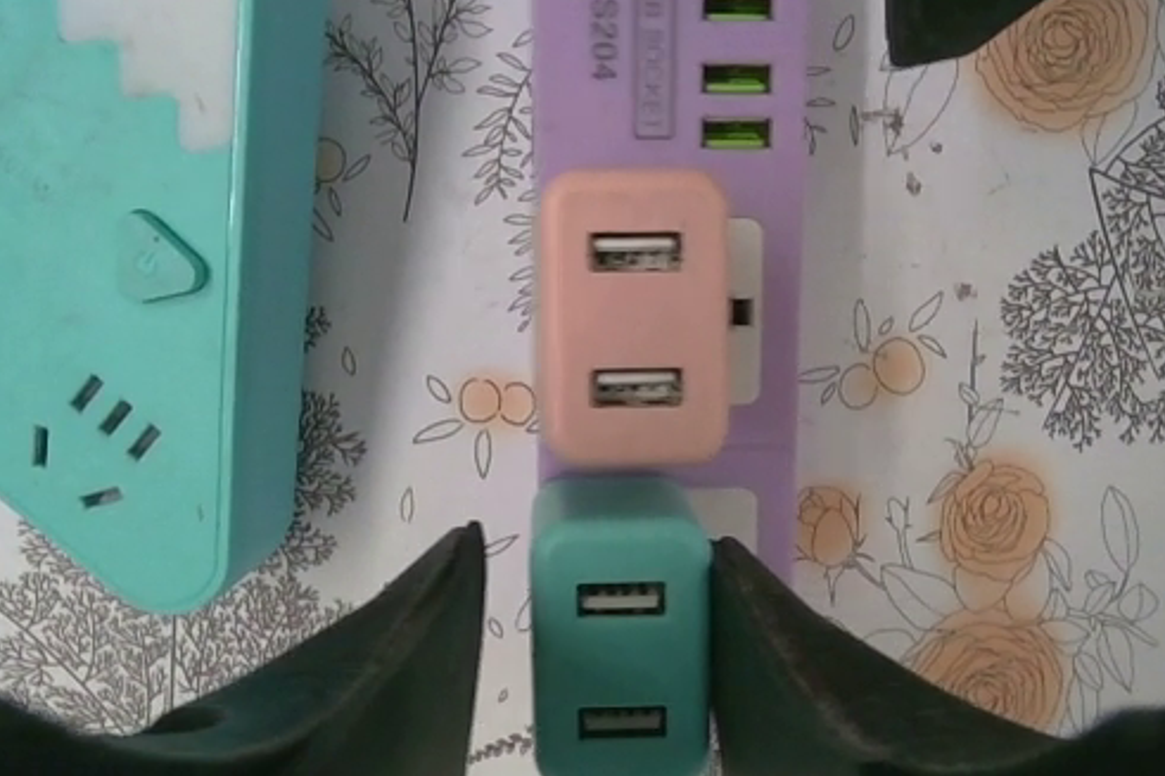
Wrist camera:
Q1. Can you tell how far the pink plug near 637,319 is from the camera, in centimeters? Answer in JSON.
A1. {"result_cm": 12.8}

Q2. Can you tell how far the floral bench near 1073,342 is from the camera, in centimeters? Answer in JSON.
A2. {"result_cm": 20.8}

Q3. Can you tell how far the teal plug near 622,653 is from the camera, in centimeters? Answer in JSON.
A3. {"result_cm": 12.7}

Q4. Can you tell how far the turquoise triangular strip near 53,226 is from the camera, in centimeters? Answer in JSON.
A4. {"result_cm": 15.3}

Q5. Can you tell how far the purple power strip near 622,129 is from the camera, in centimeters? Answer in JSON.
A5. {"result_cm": 16.6}

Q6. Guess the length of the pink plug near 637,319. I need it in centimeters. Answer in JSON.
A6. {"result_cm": 4.0}

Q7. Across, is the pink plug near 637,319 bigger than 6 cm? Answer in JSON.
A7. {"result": false}

